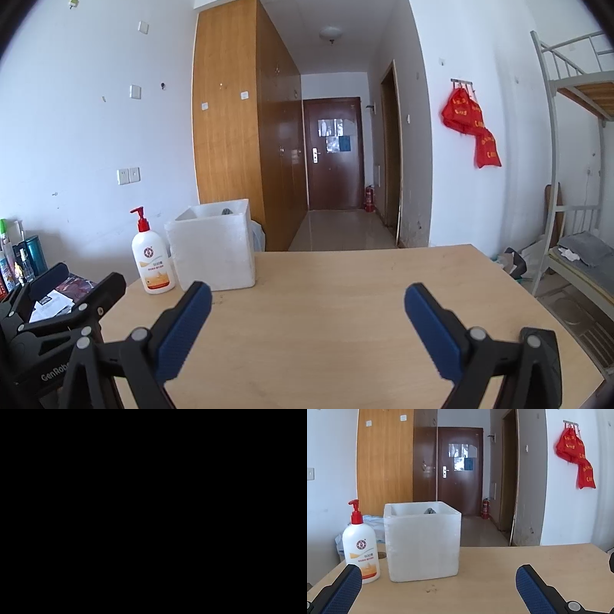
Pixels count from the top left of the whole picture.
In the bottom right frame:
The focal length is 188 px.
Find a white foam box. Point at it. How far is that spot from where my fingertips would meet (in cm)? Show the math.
Where the fingertips would meet: pixel (437, 560), depth ≈ 13.1 cm
White foam box: pixel (424, 541), depth ≈ 40.3 cm
Ahead = object depth − fingertip depth = 40.3 − 13.1 = 27.2 cm
Right of the fingertips ≈ -3.1 cm
Down from the fingertips ≈ 3.0 cm
Distance = √(ahead² + right² + down²) = √(27.2² + (-3.1)² + 3.0²) = 27.5 cm
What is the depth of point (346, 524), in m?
1.56
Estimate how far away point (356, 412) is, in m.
1.53
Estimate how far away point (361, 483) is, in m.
1.73
